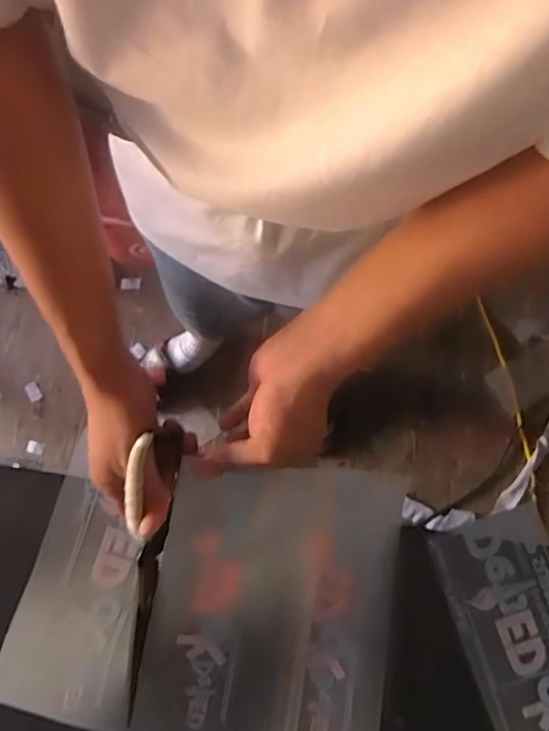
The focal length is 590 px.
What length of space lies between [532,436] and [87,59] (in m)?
1.217

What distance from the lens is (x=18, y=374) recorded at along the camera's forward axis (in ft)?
4.477

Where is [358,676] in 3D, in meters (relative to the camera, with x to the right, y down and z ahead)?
(0.071, 0.261, 0.489)

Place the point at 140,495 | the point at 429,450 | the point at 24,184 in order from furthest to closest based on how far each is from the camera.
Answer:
the point at 429,450 > the point at 140,495 > the point at 24,184

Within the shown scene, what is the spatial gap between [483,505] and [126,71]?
3.840ft

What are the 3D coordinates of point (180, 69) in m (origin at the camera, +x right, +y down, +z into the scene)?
(-0.047, -0.149, 0.298)

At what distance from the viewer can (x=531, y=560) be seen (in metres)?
0.508

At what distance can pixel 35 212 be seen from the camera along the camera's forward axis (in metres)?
0.381

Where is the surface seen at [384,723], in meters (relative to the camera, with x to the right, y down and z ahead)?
(0.091, 0.296, 0.480)

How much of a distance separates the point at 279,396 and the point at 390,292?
0.103 metres

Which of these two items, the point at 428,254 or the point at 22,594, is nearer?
the point at 428,254

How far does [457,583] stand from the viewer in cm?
50.5

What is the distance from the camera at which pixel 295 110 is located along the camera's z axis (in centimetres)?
28.7

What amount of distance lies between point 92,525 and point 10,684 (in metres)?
0.138

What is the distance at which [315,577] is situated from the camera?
500mm

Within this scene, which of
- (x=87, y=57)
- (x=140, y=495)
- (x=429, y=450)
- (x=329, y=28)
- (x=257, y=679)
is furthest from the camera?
(x=429, y=450)

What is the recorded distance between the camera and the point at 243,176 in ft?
1.067

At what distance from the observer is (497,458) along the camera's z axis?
1276mm

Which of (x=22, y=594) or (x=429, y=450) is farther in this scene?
(x=429, y=450)

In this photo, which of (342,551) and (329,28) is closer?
(329,28)

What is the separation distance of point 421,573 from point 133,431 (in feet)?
0.906

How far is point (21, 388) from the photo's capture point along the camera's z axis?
1.350 meters

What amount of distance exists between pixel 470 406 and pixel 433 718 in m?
0.907
